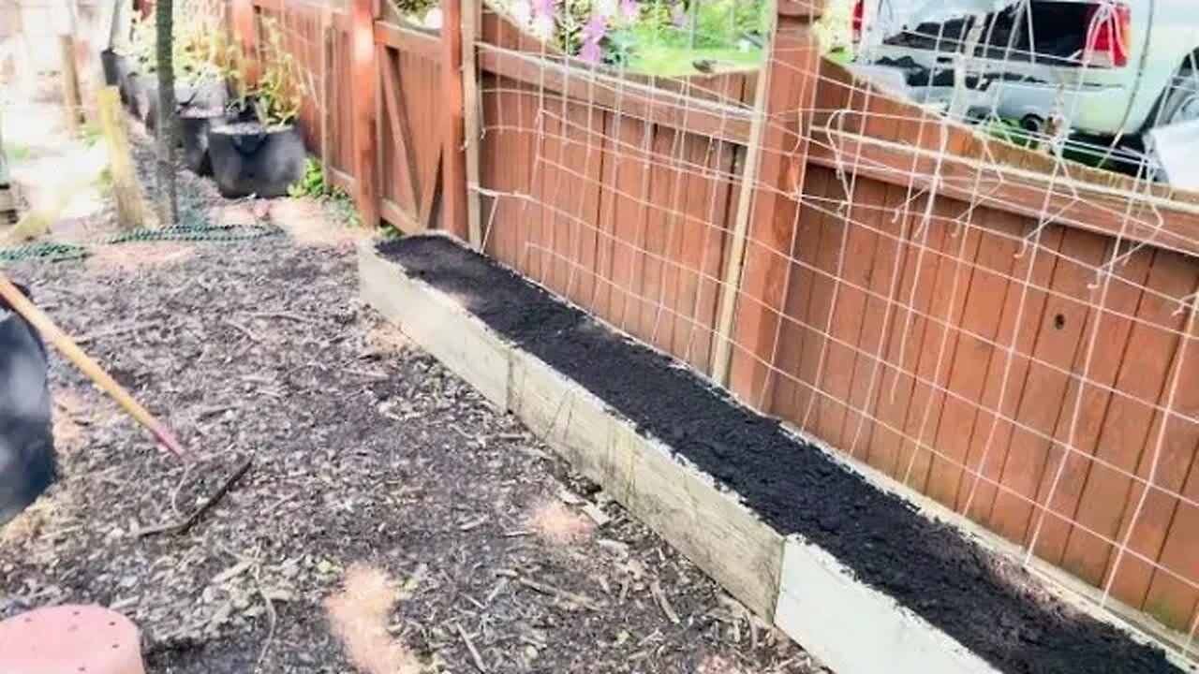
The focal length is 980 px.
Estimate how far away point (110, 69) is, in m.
9.844
